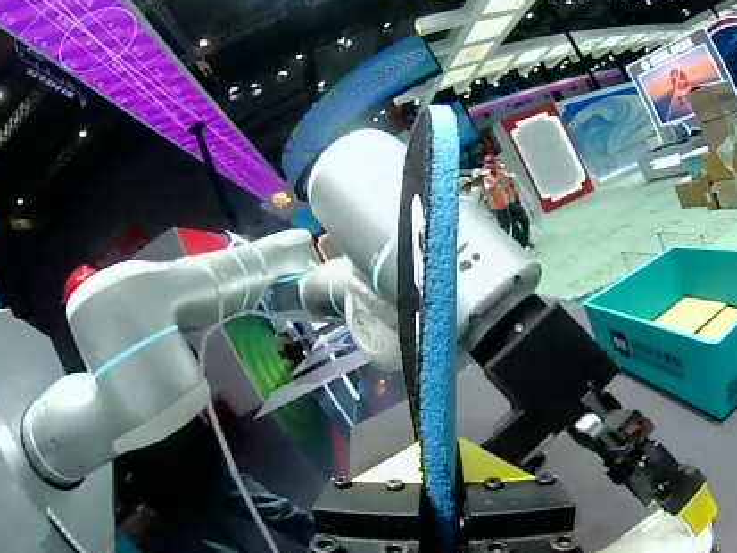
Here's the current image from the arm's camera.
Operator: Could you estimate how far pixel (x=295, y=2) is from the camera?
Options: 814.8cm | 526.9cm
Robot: 526.9cm
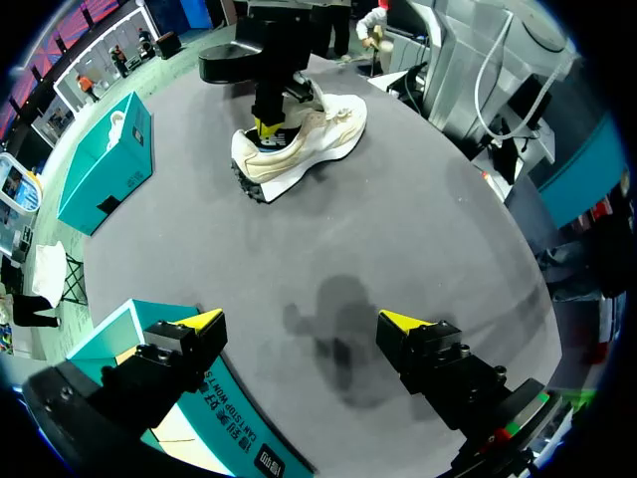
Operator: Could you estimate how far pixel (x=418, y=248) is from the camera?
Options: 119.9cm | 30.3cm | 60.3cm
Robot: 30.3cm
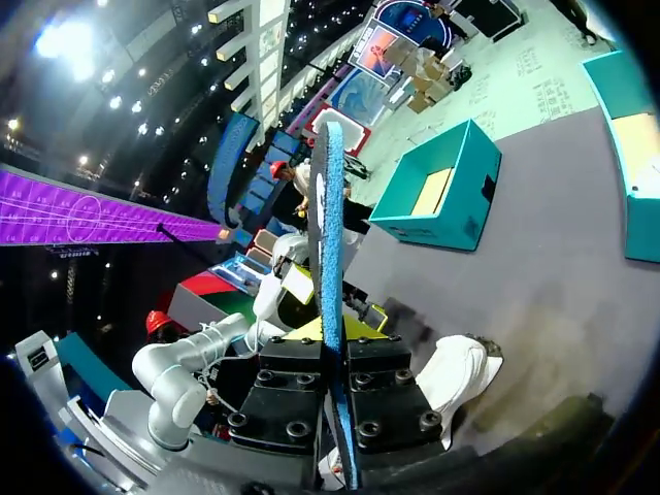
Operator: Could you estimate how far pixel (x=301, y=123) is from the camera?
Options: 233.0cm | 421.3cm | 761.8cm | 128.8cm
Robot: 761.8cm
